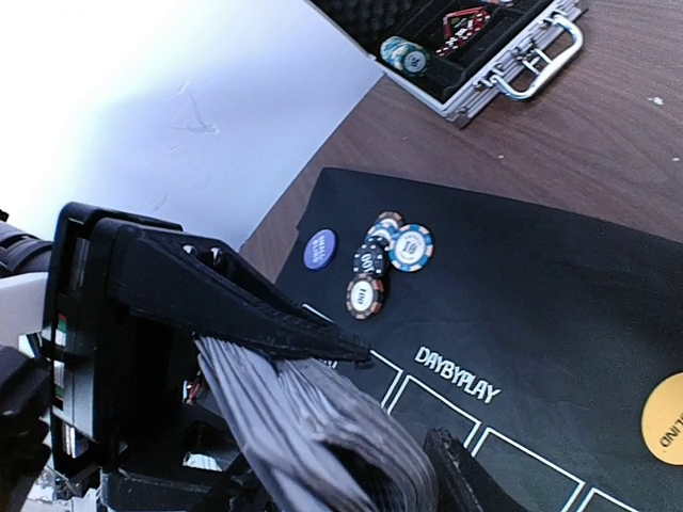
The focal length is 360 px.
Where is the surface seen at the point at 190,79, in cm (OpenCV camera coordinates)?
(-22.8, -25.4, 45.5)

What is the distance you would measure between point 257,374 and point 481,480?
5.9 cm

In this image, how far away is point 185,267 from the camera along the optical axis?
87mm

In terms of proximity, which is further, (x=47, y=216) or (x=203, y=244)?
(x=47, y=216)

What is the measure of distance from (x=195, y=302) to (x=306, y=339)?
1.24 inches

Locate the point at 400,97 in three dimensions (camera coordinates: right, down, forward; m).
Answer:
(0.067, -0.193, 0.418)

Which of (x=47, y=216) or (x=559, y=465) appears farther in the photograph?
(x=47, y=216)

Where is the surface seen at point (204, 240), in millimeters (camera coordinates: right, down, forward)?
(-52, -5, 125)

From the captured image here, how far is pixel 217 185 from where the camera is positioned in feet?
1.873

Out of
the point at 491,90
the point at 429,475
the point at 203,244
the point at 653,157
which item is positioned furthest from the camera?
the point at 491,90

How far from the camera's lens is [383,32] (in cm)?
43.1

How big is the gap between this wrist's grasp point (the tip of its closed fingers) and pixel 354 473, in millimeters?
18

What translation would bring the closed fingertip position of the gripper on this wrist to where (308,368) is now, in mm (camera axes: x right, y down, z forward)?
(-12, -24, 1)

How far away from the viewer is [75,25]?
336mm

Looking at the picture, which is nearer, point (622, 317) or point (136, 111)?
point (622, 317)

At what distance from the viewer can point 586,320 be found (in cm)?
17.8

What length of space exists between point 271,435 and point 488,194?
0.246 metres

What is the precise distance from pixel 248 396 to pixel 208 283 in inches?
1.20

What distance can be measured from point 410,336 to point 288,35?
444 millimetres

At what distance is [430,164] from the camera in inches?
13.15

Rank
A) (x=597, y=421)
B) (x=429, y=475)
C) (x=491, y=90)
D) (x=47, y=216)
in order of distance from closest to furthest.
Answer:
(x=429, y=475)
(x=597, y=421)
(x=491, y=90)
(x=47, y=216)

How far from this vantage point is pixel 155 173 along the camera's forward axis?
1.718 ft

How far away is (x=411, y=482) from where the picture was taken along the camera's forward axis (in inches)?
3.00

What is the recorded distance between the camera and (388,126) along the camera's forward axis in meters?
0.411

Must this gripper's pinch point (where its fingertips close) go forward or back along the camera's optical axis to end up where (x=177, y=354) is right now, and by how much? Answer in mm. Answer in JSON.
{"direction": "forward", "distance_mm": 42}

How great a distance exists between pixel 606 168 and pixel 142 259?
269mm

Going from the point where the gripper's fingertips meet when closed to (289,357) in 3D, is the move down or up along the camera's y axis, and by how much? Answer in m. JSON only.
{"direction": "up", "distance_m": 0.026}
